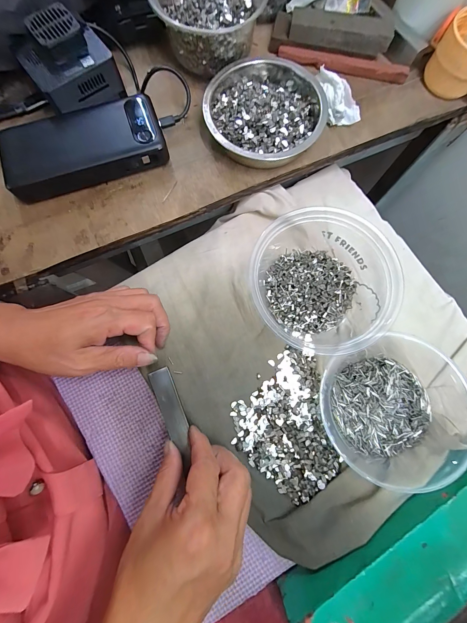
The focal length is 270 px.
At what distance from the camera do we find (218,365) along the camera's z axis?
26.8 centimetres

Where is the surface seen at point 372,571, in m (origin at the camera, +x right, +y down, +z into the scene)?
(0.102, 0.191, 0.198)

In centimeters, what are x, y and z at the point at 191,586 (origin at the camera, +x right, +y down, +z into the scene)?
(-2.4, 15.6, 15.3)

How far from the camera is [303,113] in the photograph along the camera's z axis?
0.286 metres

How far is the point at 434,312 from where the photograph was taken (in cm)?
29.4

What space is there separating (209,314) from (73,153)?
0.204 m

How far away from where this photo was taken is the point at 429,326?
0.288 m

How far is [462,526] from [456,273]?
41.9cm

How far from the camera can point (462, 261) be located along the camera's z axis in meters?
0.463

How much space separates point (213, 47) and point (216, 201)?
148 mm

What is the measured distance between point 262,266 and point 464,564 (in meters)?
0.283

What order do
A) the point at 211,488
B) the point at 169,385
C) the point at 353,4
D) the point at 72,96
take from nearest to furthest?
1. the point at 211,488
2. the point at 169,385
3. the point at 72,96
4. the point at 353,4

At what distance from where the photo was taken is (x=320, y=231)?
0.311 meters

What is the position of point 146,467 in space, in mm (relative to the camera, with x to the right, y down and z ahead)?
(-81, 145, 252)

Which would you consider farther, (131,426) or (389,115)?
(389,115)

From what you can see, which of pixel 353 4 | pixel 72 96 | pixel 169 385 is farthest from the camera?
pixel 353 4

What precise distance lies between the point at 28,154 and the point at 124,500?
33.7 centimetres

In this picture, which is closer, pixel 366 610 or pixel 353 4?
pixel 366 610

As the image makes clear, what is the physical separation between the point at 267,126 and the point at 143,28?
0.637ft

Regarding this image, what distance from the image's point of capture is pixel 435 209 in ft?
1.495

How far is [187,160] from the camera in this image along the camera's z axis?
288 millimetres

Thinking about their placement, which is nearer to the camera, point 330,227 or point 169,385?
point 169,385

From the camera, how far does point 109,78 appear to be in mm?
276
